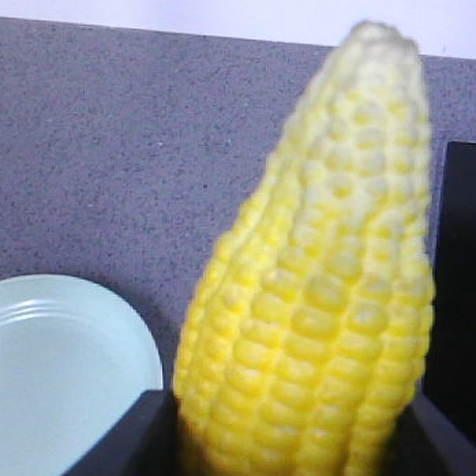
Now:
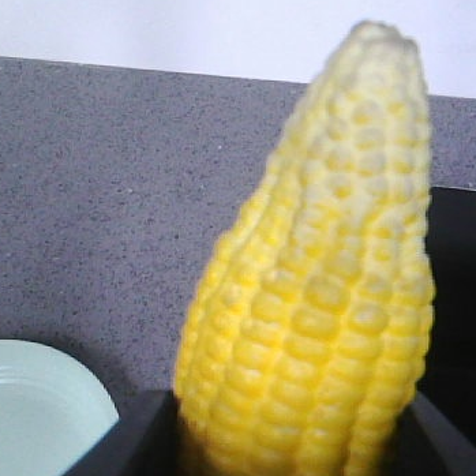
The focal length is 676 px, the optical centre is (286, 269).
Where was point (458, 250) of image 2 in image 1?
out of view
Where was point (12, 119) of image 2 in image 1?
[47, 78]
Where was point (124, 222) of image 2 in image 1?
[155, 173]
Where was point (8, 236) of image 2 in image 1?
[45, 185]
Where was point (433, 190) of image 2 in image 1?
[451, 144]
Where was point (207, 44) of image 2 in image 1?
[235, 6]
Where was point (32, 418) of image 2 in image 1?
[72, 346]
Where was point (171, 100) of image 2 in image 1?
[198, 61]
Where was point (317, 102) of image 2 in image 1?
moved
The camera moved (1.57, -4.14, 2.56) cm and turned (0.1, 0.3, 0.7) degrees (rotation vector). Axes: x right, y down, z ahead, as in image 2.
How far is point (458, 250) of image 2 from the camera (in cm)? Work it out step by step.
Match in image 1: out of view, so can't triangulate
Estimated depth ≈ 50.7 cm
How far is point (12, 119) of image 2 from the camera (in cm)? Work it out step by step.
Match in image 1: (47, 78)
Lens distortion: small
Without the rotation = (47, 78) rotated by (-0.1, -0.3, -0.7) degrees = (41, 82)
Disparity in y = 82 − 119 = -37 px
Pixels from centre = 82 − 269 = -187 px
Depth = (focal length × move down − pixels from centre × move ahead) / disparity = (676 × (-4.14) − (-187) × 2.56) / (-37) = (-2798.64 − (-478.72)) / (-37) = -2319.92 / (-37) = 62.7 cm
